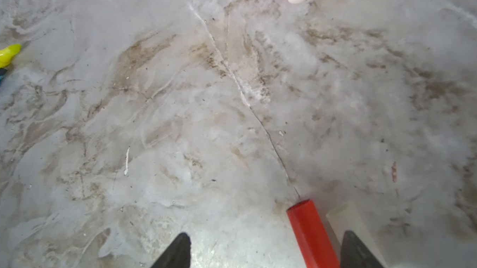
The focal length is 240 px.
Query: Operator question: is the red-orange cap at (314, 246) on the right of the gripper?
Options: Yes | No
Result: Yes
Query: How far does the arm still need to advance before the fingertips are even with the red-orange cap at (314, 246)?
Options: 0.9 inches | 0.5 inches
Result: 0.5 inches
